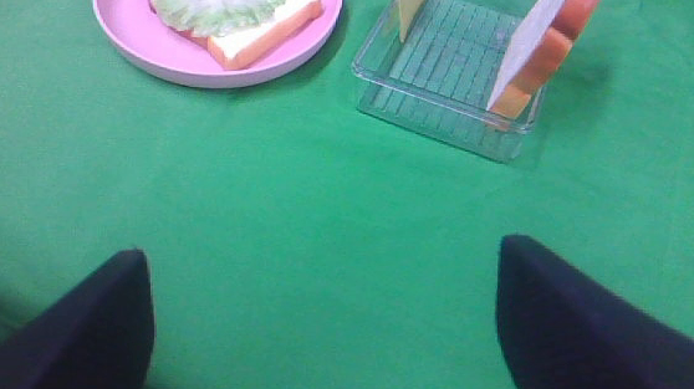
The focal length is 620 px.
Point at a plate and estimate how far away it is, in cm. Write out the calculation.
Location: (151, 46)
Edge pixels: (93, 3), (341, 3)
Size in pixels = 341 - 93 = 248 px
Actual size: about 19.9 cm
Distance = focal length * actual size / size in pixels = 620 * 19.9 / 248 = 49.8 cm
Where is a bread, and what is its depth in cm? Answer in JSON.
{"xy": [544, 37], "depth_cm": 40.3}
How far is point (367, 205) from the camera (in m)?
0.42
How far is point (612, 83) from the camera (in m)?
0.51
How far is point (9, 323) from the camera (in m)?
0.40
